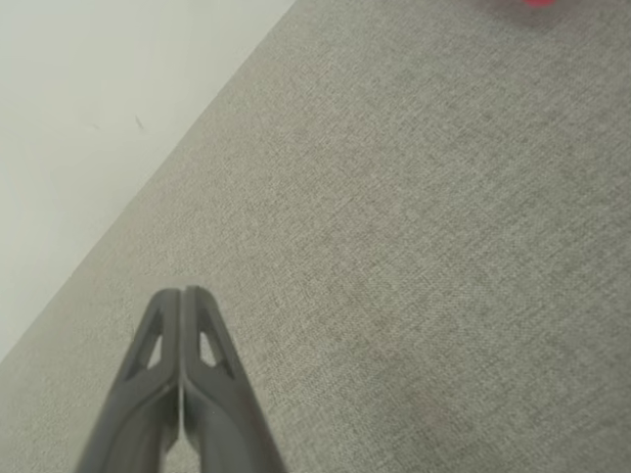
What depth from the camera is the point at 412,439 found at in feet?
0.545

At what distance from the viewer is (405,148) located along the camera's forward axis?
0.832ft

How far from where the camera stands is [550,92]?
214mm

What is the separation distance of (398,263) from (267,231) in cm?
10.0

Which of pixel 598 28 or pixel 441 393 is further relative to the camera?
pixel 598 28

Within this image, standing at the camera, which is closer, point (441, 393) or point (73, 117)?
point (441, 393)

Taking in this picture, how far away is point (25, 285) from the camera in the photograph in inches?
23.89

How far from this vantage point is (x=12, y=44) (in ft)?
1.616

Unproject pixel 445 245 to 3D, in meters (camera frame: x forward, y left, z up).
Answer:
(0.202, -0.047, -0.004)

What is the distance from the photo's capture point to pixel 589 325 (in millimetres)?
155

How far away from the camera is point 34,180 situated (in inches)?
21.87

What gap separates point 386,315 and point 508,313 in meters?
0.045

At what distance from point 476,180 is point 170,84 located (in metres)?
0.441

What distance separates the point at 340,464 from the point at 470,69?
18.2 centimetres

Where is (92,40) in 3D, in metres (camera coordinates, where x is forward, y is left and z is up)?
(0.518, 0.234, 0.210)

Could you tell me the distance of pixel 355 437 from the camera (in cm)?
17.8

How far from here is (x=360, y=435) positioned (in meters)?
0.178

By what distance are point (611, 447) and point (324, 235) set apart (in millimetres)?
149

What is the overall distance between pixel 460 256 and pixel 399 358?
42mm

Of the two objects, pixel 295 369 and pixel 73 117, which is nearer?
pixel 295 369

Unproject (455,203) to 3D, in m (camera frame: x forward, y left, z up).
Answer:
(0.212, -0.052, 0.012)

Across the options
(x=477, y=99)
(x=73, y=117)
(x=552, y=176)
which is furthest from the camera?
(x=73, y=117)

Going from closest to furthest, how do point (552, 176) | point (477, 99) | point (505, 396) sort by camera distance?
point (505, 396), point (552, 176), point (477, 99)
